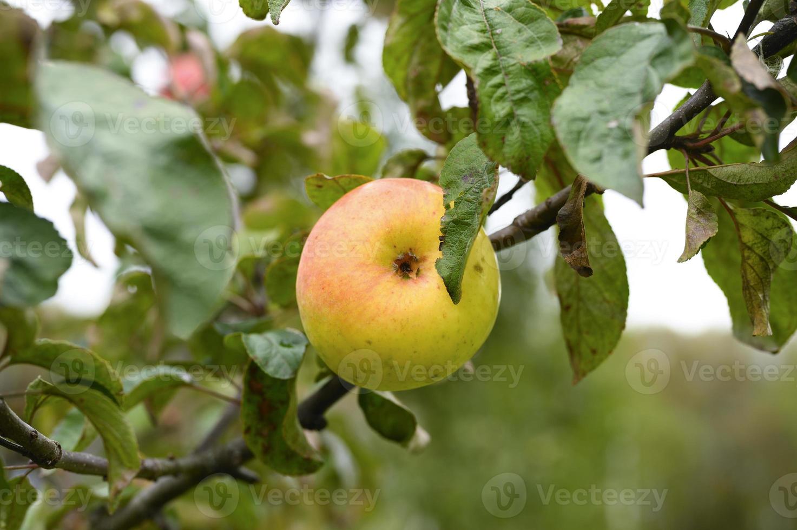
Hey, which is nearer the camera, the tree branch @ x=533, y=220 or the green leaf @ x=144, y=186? The green leaf
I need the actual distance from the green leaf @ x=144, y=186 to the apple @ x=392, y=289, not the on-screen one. Roughly 4.2 inches
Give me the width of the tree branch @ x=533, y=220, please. Roughly 0.4 inches
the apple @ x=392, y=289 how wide Roughly 2.9 inches
